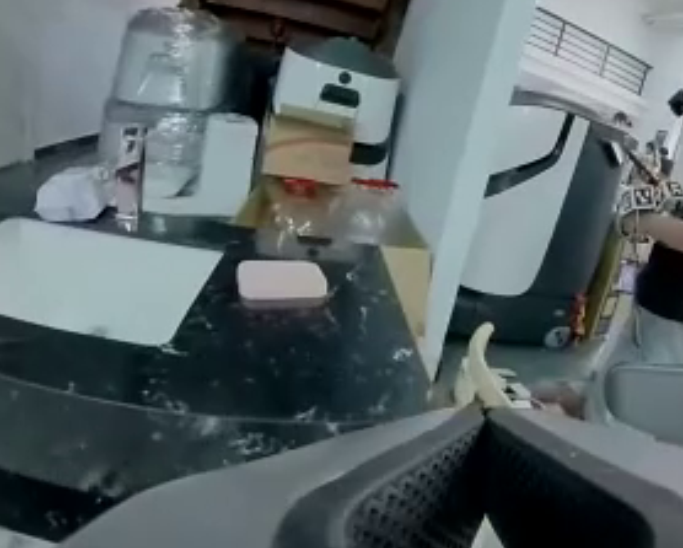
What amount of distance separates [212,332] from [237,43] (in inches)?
64.72

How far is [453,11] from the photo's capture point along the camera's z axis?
1.21 meters

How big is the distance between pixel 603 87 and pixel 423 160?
5632mm

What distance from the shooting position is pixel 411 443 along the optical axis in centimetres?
9.1

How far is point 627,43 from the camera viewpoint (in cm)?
403.8

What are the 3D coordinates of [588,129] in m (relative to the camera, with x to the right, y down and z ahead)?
(0.908, -0.557, 1.119)

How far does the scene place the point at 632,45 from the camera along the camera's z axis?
4026mm

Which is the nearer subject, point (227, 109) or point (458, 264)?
point (458, 264)

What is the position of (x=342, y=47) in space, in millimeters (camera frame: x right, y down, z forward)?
(-46, -929, 1422)

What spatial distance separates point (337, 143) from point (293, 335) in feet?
3.47

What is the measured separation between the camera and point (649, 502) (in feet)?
0.15

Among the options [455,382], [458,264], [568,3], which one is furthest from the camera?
[568,3]

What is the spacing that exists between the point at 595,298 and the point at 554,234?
46.5 centimetres

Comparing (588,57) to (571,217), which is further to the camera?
(588,57)

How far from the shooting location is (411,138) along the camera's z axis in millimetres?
1564

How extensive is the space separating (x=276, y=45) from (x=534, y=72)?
176.77 inches

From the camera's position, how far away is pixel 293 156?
137.7cm

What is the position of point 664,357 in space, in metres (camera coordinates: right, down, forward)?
(0.835, 0.260, 0.738)

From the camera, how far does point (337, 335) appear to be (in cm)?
49.2

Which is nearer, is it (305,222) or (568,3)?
(305,222)

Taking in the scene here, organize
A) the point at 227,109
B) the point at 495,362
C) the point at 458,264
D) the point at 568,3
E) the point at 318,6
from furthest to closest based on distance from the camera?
the point at 568,3
the point at 318,6
the point at 227,109
the point at 495,362
the point at 458,264

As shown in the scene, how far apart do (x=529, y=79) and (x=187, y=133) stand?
5337 millimetres

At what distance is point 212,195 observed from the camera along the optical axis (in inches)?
54.52
